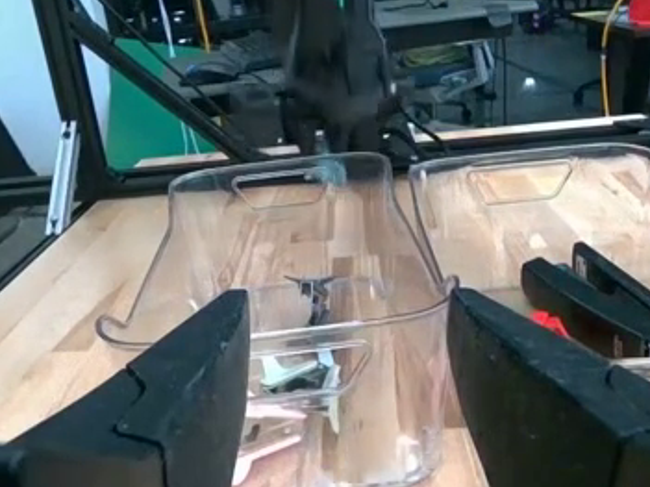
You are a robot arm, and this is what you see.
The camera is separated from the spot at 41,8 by 655 millimetres.
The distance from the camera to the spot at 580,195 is 567 millimetres.
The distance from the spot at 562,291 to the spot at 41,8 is 618 millimetres.
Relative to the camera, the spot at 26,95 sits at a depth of 3146 millimetres.
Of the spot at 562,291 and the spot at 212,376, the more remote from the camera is the spot at 562,291.
